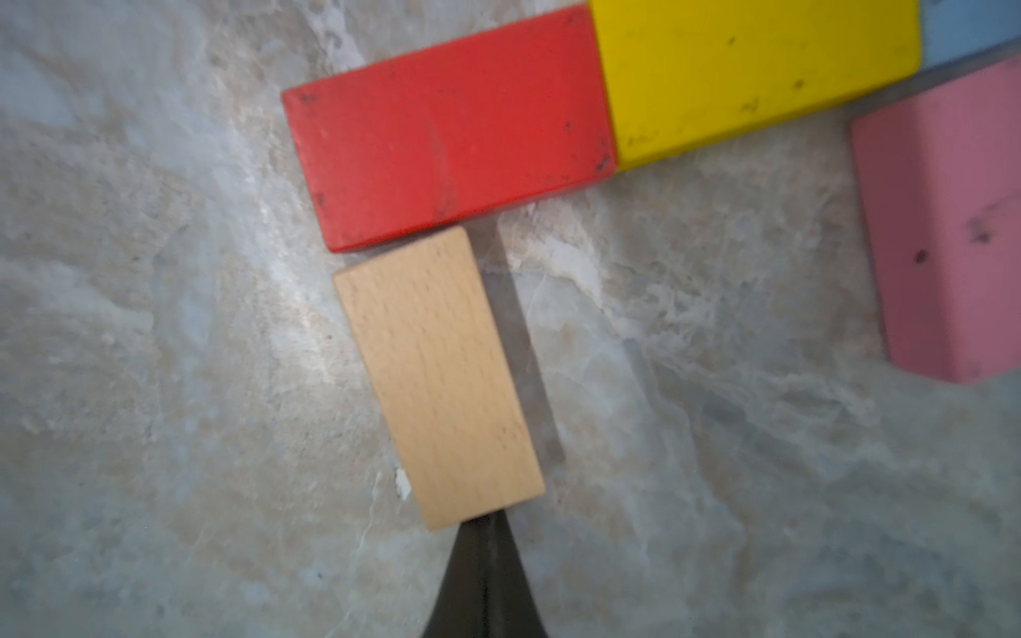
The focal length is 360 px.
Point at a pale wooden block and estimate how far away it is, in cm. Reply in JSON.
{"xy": [412, 295], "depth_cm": 7.4}
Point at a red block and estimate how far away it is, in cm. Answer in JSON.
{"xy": [469, 127], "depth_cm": 7.0}
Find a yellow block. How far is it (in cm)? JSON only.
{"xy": [714, 69], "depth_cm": 6.9}
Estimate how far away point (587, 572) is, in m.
0.102
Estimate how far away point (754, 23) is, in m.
0.068
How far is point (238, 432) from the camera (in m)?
0.093
